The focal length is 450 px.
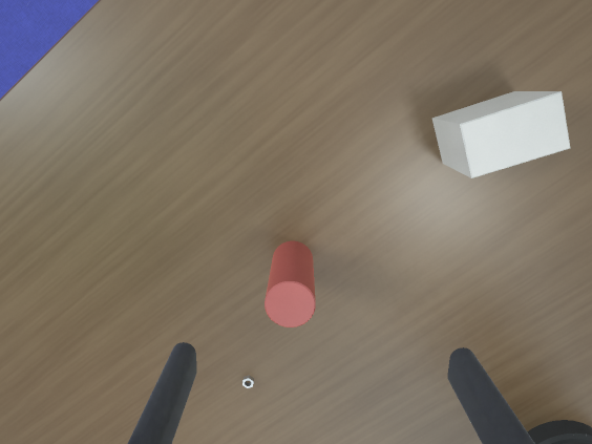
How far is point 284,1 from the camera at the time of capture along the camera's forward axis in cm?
32.9

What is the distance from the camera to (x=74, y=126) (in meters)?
0.355

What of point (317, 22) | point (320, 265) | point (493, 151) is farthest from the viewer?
point (320, 265)

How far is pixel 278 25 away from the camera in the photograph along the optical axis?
0.333 meters

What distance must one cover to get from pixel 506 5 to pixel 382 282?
0.744ft

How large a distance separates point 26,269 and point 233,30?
268 millimetres

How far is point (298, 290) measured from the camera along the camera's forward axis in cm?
29.9

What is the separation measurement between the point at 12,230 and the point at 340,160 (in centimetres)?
28.3

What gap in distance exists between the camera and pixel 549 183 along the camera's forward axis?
36.2cm

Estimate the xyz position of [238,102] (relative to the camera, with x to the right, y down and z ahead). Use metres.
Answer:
(-0.044, -0.092, 0.348)

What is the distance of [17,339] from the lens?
16.10 inches

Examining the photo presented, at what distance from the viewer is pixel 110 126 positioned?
355mm

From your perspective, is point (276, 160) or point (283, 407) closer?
point (276, 160)

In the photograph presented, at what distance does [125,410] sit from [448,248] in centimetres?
33.4

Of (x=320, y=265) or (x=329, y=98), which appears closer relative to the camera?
(x=329, y=98)

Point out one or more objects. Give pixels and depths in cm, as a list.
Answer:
- nut [246, 383]: 41.5 cm
- box [502, 132]: 28.8 cm
- cylinder [291, 286]: 29.8 cm

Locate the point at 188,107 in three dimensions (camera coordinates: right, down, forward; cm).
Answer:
(-8.3, -8.8, 35.0)

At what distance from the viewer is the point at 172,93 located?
34.7 centimetres
